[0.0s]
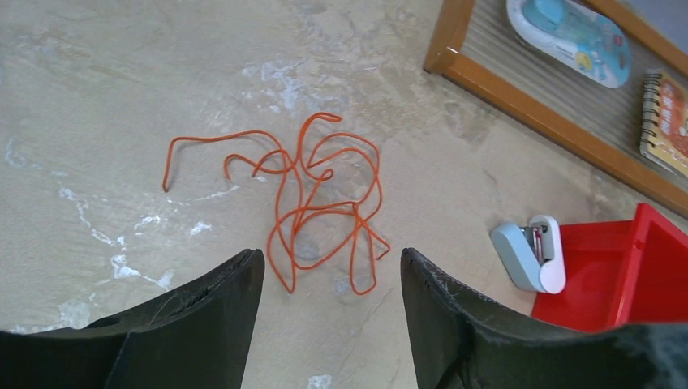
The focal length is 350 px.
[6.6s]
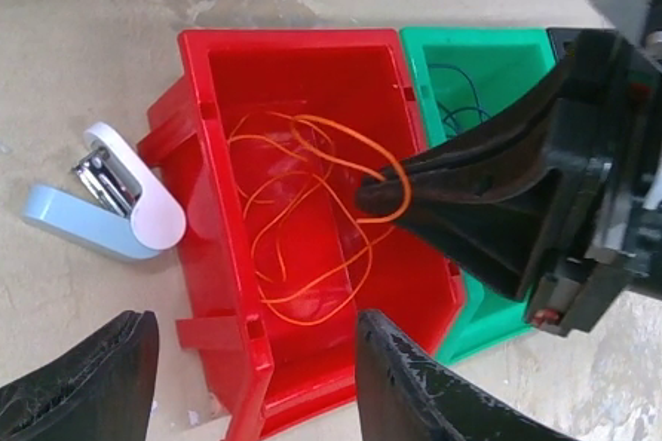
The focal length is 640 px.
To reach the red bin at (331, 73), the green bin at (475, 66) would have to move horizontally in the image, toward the left.
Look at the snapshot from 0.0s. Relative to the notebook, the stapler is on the left in the image.
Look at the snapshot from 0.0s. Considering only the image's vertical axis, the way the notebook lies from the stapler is up.
